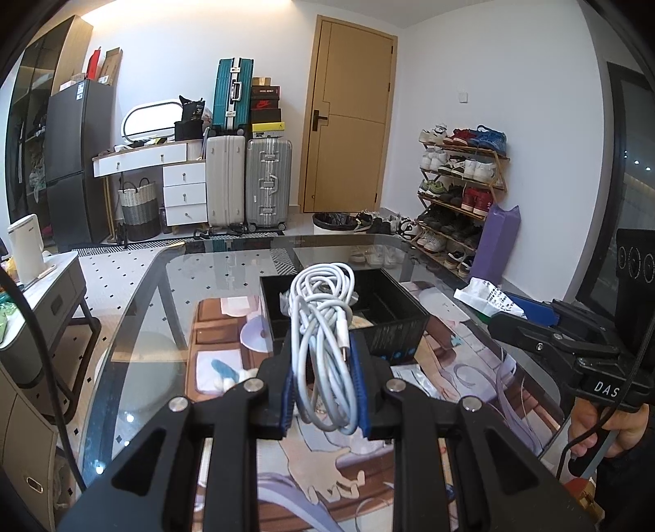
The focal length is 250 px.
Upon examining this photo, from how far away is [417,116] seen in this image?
6.349 feet

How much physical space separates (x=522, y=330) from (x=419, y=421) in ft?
0.36

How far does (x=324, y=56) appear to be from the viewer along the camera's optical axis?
175.0 centimetres

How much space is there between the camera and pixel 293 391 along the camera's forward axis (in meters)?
0.09

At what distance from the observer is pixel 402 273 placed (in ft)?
1.74

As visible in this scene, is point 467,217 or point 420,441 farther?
point 467,217

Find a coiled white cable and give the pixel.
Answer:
(323,327)

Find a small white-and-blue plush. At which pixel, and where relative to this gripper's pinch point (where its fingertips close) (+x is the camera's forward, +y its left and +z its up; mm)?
(229, 375), offset (83, 92, -64)

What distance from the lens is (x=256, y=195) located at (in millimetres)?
1796

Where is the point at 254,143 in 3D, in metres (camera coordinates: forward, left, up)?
(1.608, 0.519, 0.939)

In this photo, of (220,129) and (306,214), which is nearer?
(220,129)

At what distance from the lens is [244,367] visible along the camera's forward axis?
0.863 ft

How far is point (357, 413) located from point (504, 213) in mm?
1517

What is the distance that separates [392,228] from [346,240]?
154.6 centimetres

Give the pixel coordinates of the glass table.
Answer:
(135, 327)

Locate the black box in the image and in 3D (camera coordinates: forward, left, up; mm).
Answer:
(392, 332), at (254, -70, -63)

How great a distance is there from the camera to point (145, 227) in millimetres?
1587

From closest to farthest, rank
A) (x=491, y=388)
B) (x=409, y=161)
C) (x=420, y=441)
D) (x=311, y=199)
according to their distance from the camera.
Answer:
(x=420, y=441)
(x=491, y=388)
(x=409, y=161)
(x=311, y=199)

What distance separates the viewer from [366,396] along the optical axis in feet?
0.25

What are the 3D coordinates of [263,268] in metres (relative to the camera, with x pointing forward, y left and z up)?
(0.495, 0.127, 0.007)

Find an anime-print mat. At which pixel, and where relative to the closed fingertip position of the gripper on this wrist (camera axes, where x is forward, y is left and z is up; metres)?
(458, 368), offset (0.153, -0.176, -0.094)

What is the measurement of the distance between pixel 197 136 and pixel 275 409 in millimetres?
2015
